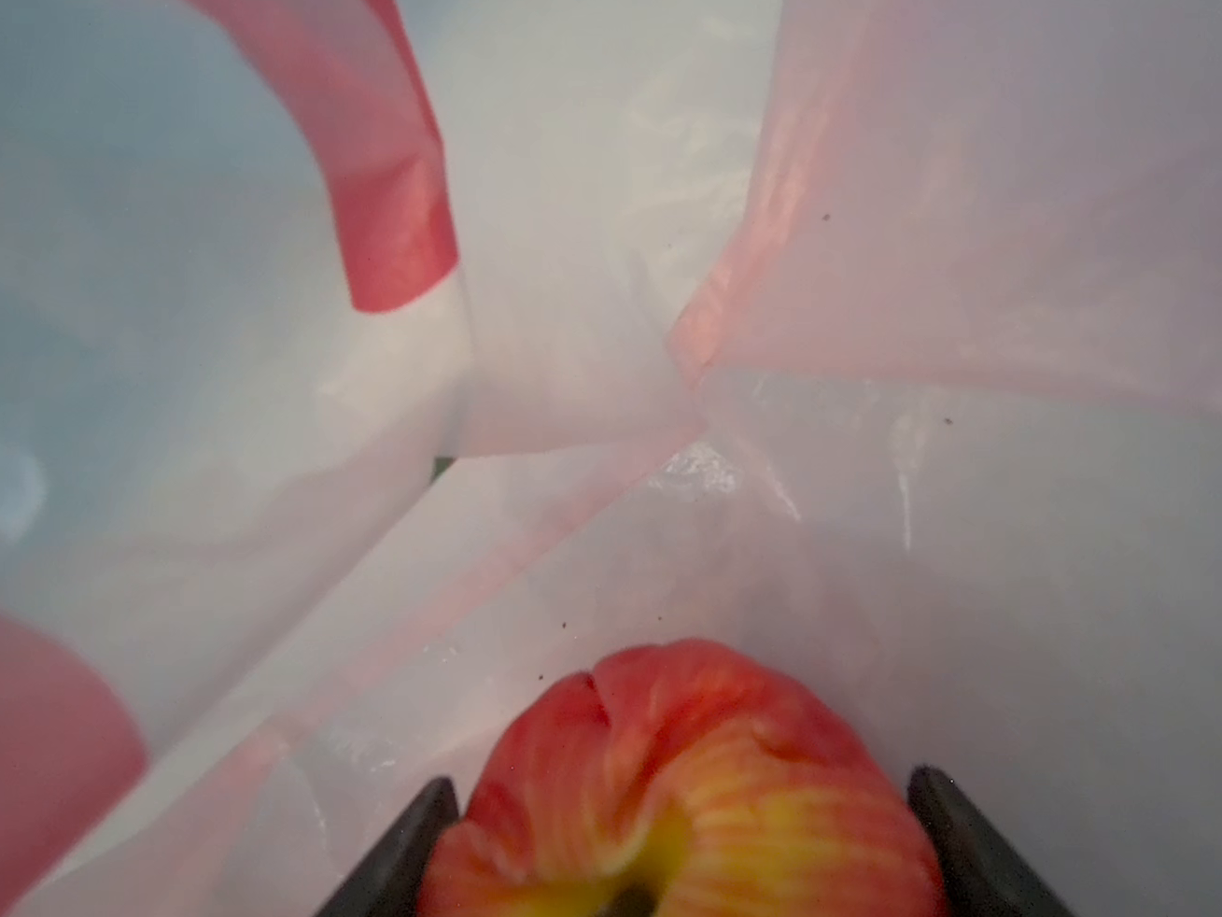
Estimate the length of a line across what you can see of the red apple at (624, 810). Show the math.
Actual size ≈ 5.3 cm
Endpoints: (467, 810), (908, 810)
Apparent size = 908 − 467 = 441 px
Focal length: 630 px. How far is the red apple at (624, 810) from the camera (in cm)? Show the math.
Distance from the camera = focal length × actual size / apparent size = 630 × 5.3 / 441 = 7.6 cm
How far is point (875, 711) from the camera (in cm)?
11.8
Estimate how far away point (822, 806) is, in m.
0.07
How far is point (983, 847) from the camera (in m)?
0.07
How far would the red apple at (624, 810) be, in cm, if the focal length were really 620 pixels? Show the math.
Distance from the camera = focal length × actual size / apparent size = 620 × 5.3 / 441 = 7.5 cm
